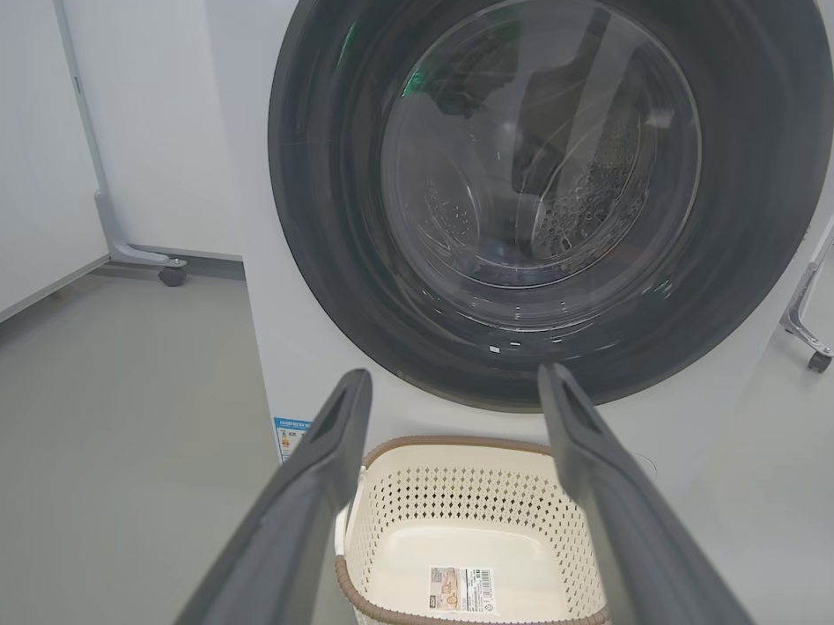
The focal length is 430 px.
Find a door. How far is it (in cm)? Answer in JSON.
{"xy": [763, 167], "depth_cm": 35.4}
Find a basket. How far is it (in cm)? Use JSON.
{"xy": [453, 443], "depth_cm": 51.1}
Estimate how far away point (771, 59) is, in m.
0.303
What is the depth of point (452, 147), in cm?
38.3
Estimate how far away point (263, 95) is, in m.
0.366
